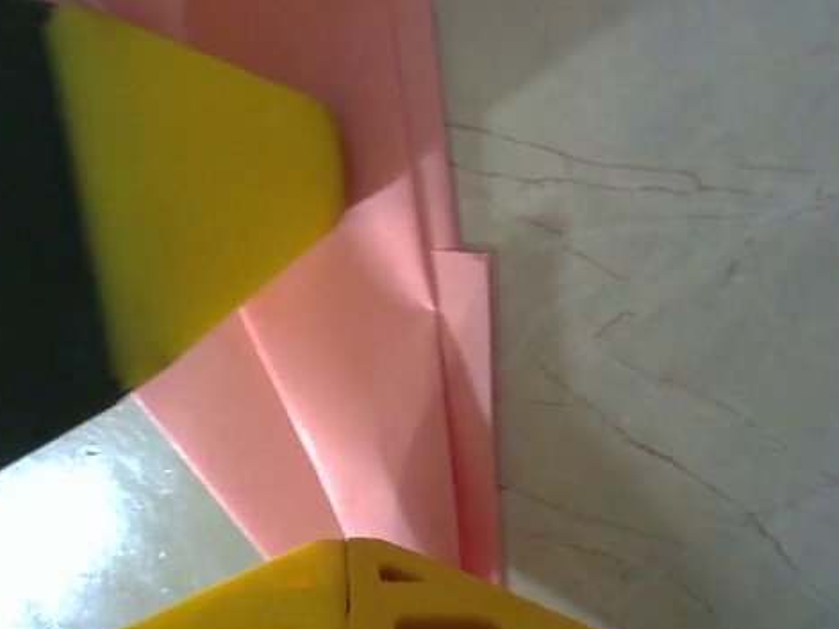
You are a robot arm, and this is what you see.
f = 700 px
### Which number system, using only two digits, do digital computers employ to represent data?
The binary system.

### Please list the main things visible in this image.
Folded pink paper, yellow and black gripper parts, and a veined surface.

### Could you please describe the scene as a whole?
Pink folded material resembling paper lies on a pale grey surface with thin brownish veins. Yellow gripper parts extend into view from the left and from the bottom, with a dark area at the left edge. Shadows fall across the scene, and a bright reflection appears at the lower left.

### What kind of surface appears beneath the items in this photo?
A pale, veined, marble-like surface.

### Under 1 centimetre from my fingertips to the folded paper @ [363, 351]? (Y/N)
N

